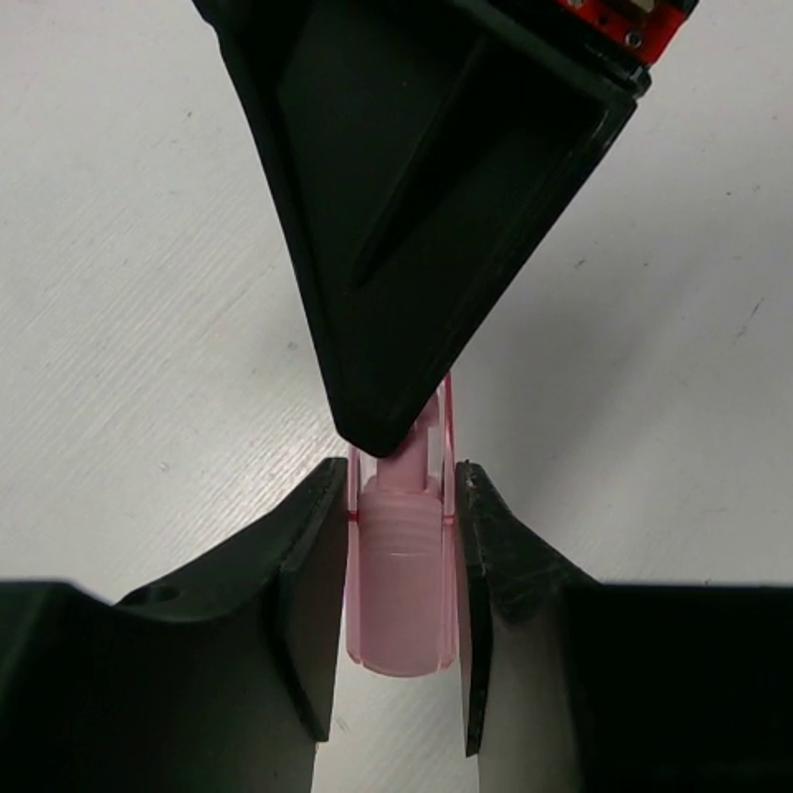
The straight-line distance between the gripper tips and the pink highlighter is 2.7 centimetres.
